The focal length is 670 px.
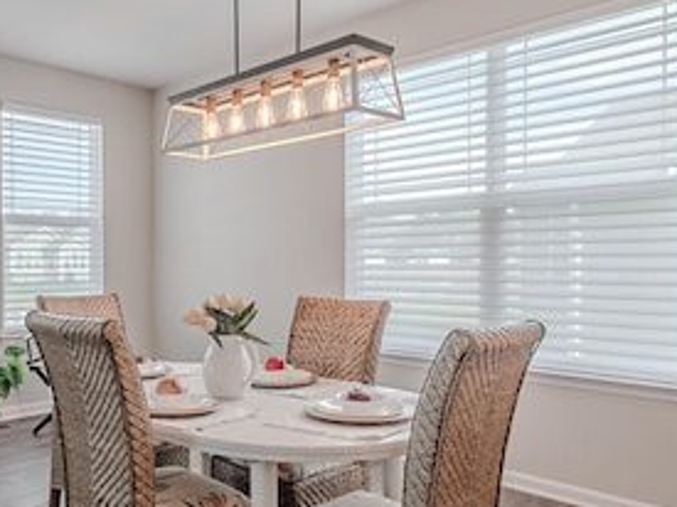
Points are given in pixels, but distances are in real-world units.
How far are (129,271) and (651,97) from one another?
12.0ft

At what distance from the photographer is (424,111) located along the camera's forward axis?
3988mm

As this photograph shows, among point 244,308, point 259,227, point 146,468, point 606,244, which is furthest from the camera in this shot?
point 259,227

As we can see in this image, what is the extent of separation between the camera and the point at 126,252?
519cm

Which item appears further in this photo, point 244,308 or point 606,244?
point 606,244

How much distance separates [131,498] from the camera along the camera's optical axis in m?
1.64

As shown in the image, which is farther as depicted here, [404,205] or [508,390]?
[404,205]

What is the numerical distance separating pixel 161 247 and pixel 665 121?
3.52 metres

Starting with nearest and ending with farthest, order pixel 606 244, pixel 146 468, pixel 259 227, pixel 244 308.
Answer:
pixel 146 468
pixel 244 308
pixel 606 244
pixel 259 227

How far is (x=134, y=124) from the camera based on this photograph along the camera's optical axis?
208 inches

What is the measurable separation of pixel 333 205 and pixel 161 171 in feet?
6.01

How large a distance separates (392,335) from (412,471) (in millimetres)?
2491

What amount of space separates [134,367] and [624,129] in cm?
265

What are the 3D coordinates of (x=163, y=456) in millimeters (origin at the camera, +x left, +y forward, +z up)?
(731, 2655, -843)

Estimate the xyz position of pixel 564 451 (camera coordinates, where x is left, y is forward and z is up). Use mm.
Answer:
(-1035, 3554, -963)

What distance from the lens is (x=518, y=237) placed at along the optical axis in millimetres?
3681

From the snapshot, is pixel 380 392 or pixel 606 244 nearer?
pixel 380 392

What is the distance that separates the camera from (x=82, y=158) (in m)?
4.89

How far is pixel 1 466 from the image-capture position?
11.1ft

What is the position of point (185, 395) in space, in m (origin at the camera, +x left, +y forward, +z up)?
(0.52, 2.15, -0.47)

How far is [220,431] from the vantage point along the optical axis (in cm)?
178

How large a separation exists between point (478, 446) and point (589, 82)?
2.33 m

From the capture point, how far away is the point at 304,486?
2396 millimetres
